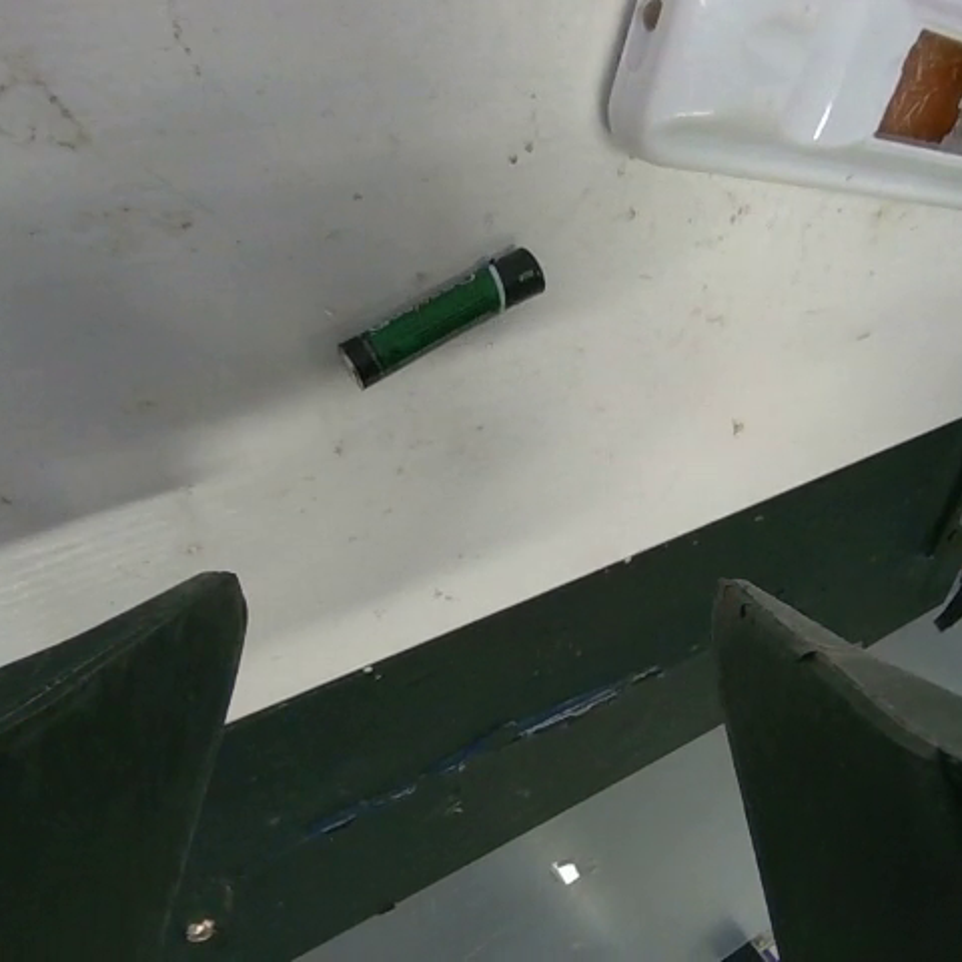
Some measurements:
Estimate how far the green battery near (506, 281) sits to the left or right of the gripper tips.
Right by 0.5 cm
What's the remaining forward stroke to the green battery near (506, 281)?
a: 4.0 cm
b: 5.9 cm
b
